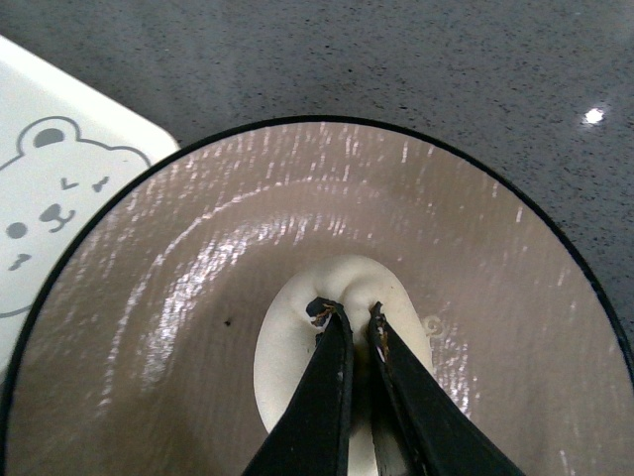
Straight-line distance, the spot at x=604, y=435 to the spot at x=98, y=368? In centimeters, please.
17.9 centimeters
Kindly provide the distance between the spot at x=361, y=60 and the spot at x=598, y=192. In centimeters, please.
17.8 centimeters
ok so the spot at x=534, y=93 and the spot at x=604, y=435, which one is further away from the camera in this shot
the spot at x=534, y=93
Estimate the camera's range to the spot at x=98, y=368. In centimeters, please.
14.3 centimeters
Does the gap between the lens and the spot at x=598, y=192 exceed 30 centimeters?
no
